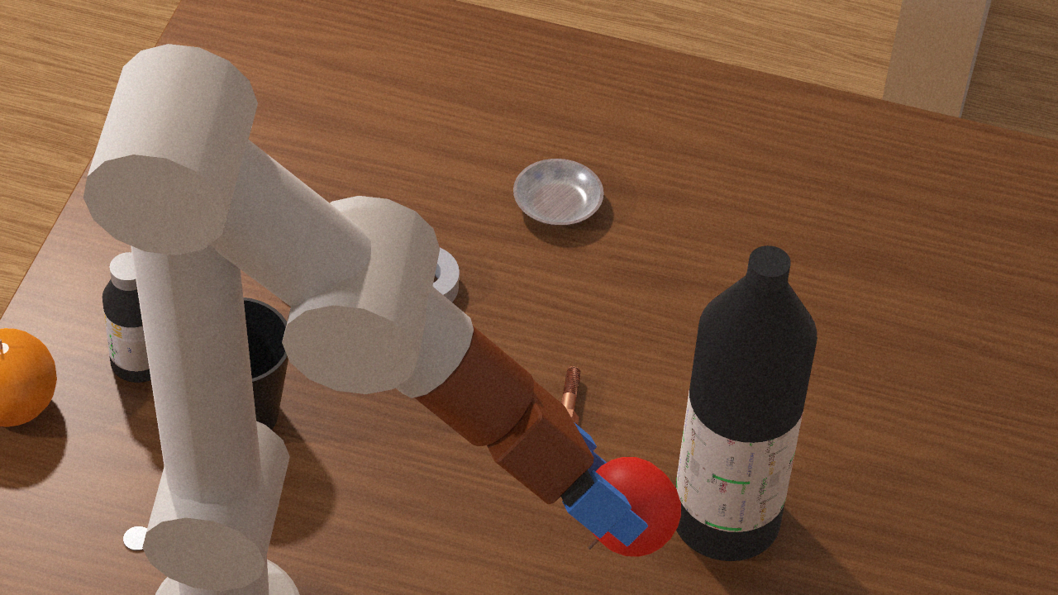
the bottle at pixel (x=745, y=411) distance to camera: 6 ft
